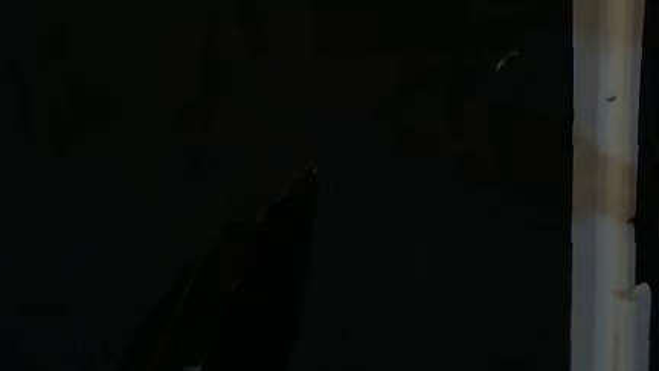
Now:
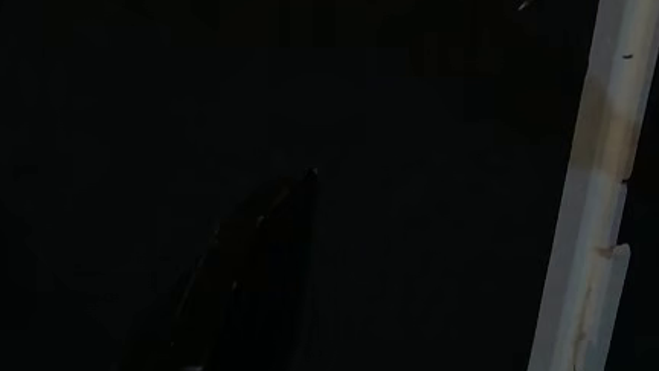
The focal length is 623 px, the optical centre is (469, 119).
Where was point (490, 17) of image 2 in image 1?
[471, 83]
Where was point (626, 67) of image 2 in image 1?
[611, 110]
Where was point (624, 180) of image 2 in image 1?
[630, 220]
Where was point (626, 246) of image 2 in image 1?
[645, 285]
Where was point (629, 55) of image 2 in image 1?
[612, 98]
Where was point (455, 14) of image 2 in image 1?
[436, 86]
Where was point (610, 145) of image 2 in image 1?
[610, 188]
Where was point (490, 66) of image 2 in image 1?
[479, 130]
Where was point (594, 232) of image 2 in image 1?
[610, 277]
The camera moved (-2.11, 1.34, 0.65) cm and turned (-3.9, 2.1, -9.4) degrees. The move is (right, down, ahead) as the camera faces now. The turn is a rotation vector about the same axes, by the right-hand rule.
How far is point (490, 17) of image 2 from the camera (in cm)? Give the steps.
In image 1: (471, 83)
Lens distortion: small
Corrected for the turn = (471, 83) rotated by (3.9, -2.1, 9.4) degrees = (458, 39)
Disparity in x = 458 − 490 = -32 px
Pixels from centre = 458 − 469 = -11 px
Depth = (focal length × move right − pixels from centre × move ahead) / disparity = (623 × (-2.11) − (-11) × 0.65) / (-32) = (-1314.53 − (-7.15)) / (-32) = -1307.38 / (-32) = 40.9 cm
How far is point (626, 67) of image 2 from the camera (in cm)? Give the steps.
In image 1: (611, 110)
Lens distortion: small
Corrected for the turn = (611, 110) rotated by (3.9, -2.1, 9.4) degrees = (591, 89)
Disparity in x = 591 − 626 = -35 px
Pixels from centre = 591 − 469 = 122 px
Depth = (focal length × move right − pixels from centre × move ahead) / disparity = (623 × (-2.11) − 122 × 0.65) / (-35) = (-1314.53 − 79.3) / (-35) = -1393.83 / (-35) = 39.8 cm
